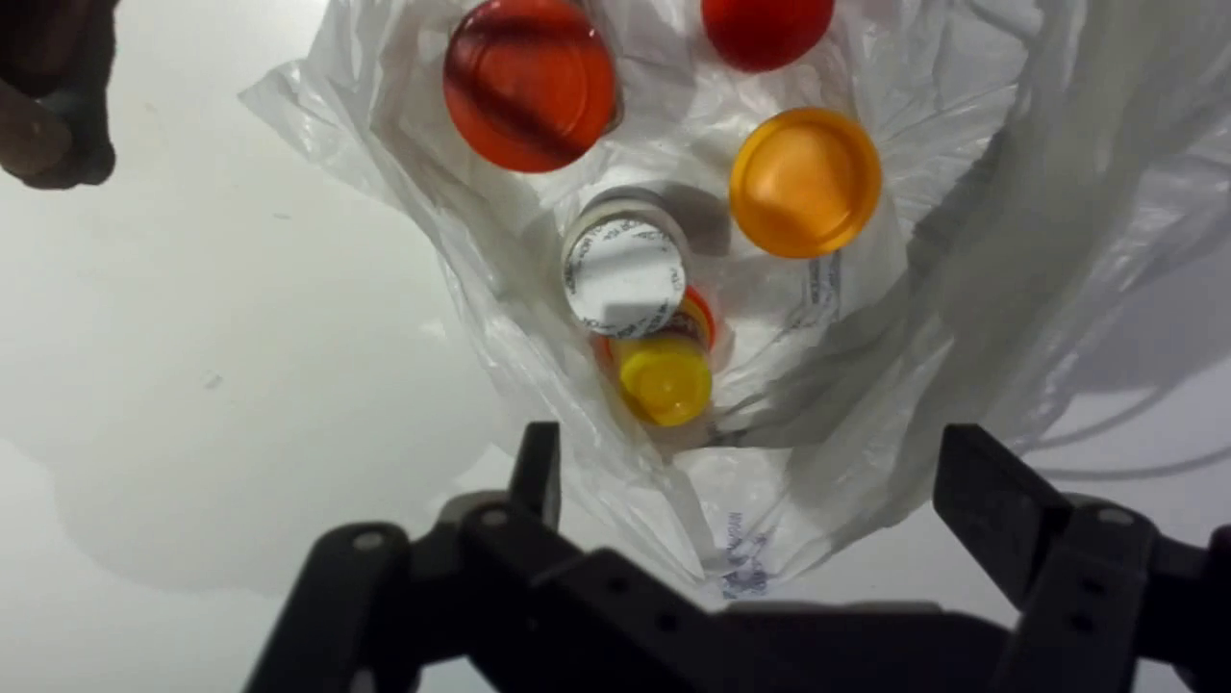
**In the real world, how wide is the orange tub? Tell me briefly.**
Approximately 0.051 metres.

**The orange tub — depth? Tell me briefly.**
The orange tub sits about 0.242 metres away.

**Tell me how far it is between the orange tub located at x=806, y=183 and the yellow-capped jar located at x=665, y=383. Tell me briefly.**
Roughly 0.092 metres in a straight line.

